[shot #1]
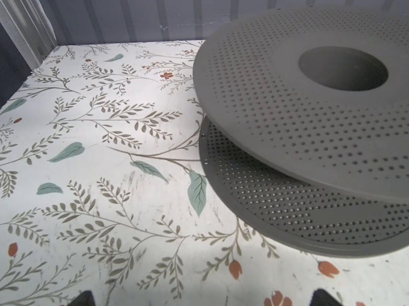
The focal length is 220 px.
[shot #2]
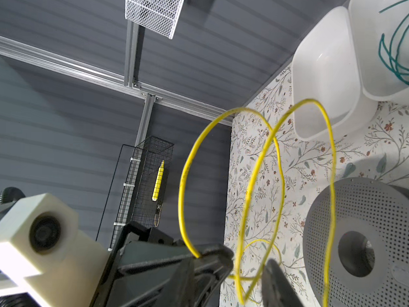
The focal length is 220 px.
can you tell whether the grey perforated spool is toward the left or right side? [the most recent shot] right
